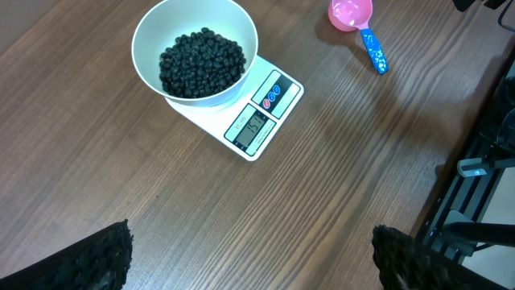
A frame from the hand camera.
What lateral and vertical jog brings the TCP onto the line toward the bowl @ [178, 17]?
0.121 meters to the left; 0.073 meters up

Quick check: fingertips to the bowl @ [178, 17], along the approach axis, how far?
approx. 0.361 meters

Fingertips to the scale @ [242, 122], what's the distance?
approx. 0.318 meters

